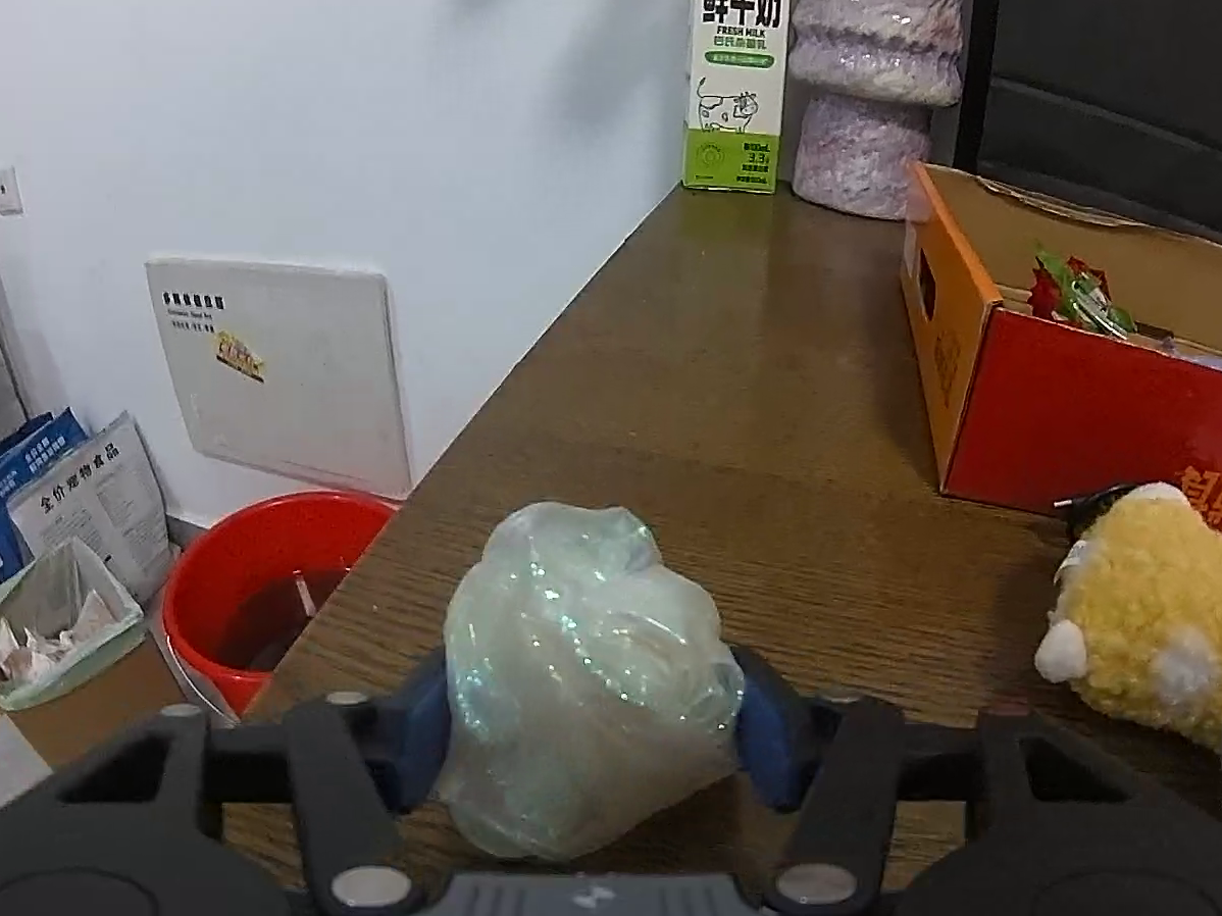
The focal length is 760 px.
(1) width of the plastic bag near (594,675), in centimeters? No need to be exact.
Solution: Approximately 5 centimeters.
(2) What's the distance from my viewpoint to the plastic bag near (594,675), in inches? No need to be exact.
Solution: The depth is 5 inches.
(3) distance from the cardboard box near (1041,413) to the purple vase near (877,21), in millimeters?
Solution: 368 millimeters
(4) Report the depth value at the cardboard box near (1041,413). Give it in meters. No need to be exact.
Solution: Around 0.21 meters.
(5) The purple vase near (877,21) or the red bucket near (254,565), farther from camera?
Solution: The red bucket lies farther out.
